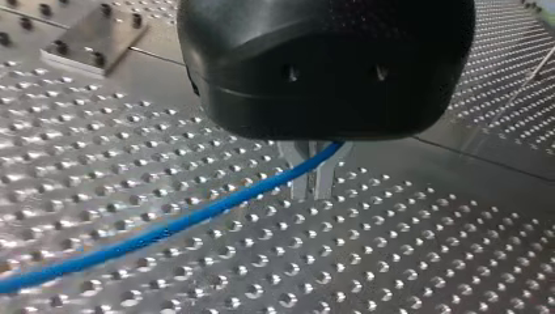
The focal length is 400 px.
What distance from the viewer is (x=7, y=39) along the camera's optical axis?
31.0cm

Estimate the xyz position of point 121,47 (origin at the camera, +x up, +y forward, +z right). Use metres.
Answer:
(0.104, 0.342, -0.138)

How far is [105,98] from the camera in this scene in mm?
298

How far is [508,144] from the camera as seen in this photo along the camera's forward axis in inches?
16.78

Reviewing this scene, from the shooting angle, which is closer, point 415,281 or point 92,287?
point 92,287

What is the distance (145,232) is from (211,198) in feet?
0.16

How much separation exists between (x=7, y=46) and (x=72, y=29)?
0.173ft

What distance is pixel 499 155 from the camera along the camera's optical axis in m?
0.41

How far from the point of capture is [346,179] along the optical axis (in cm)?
31.1

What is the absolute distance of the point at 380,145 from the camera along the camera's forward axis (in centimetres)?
35.6

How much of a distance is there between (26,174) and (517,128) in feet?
1.57

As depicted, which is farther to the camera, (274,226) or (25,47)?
(25,47)

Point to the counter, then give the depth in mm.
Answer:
(394, 262), 265 mm

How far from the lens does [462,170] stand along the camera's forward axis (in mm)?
366

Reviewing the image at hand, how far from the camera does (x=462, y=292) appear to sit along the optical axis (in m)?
0.26

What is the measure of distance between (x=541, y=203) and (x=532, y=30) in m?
0.58

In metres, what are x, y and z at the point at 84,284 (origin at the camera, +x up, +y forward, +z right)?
(-0.057, 0.197, -0.098)

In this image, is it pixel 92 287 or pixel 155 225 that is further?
pixel 155 225
